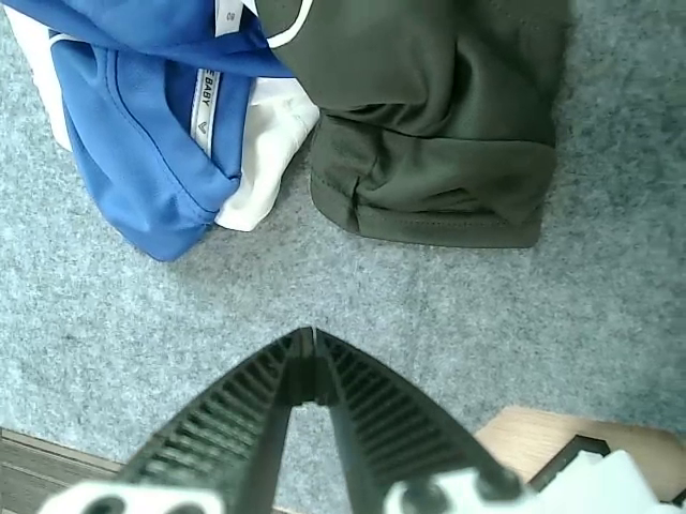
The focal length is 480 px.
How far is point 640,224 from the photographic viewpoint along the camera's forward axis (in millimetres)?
214

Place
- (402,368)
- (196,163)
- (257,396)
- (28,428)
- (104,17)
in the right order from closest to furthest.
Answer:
(257,396) → (104,17) → (196,163) → (402,368) → (28,428)

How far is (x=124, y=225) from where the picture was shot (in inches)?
9.40

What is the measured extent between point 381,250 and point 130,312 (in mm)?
159

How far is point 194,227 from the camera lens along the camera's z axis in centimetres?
23.4

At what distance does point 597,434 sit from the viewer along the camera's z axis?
0.234 meters

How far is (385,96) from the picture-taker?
0.654ft

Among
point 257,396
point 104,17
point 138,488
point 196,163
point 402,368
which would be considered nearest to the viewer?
point 138,488

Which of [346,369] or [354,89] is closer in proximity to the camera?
[346,369]

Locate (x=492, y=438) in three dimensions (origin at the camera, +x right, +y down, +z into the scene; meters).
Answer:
(0.077, 0.091, 0.246)

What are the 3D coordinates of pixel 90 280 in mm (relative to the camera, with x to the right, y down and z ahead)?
(-153, 13, 297)

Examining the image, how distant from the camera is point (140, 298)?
28.9cm

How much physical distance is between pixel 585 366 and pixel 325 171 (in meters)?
0.153

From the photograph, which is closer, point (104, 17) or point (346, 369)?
point (346, 369)

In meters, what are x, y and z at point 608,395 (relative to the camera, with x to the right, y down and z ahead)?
(0.123, 0.063, 0.223)

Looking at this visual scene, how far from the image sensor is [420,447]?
0.085 metres

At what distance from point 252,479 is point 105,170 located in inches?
7.46

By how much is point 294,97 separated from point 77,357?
214 millimetres

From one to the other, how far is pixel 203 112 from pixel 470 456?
189 millimetres

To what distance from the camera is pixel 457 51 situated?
0.181 metres

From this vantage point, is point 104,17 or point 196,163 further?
point 196,163

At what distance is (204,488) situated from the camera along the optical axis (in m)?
0.077
